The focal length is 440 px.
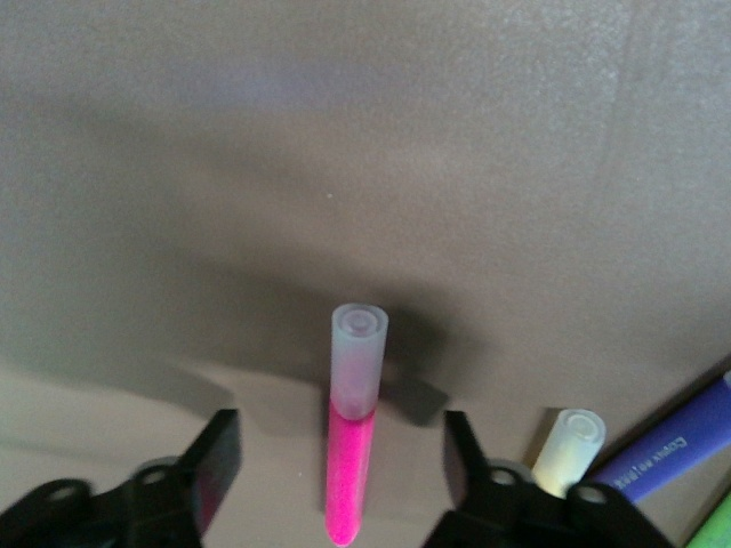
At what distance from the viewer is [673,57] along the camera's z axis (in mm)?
86

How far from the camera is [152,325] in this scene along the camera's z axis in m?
0.14

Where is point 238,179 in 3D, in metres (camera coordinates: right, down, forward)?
(-0.031, -0.024, 0.106)

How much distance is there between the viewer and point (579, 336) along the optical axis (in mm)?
132

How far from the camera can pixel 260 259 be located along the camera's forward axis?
0.12 metres

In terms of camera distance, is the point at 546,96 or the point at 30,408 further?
the point at 30,408

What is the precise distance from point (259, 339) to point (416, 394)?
0.06m

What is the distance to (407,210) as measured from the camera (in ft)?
0.36

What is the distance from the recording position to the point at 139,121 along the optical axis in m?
0.10

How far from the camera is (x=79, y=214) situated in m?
0.11

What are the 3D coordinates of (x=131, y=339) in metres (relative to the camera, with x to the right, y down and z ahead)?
(-0.076, 0.020, 0.141)

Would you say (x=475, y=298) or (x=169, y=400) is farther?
(x=169, y=400)

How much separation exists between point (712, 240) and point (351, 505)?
6.04 inches

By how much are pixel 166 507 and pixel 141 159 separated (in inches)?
3.18

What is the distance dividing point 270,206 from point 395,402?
0.08 m

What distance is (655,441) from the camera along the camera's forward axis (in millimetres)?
151

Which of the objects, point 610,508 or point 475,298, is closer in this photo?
point 610,508
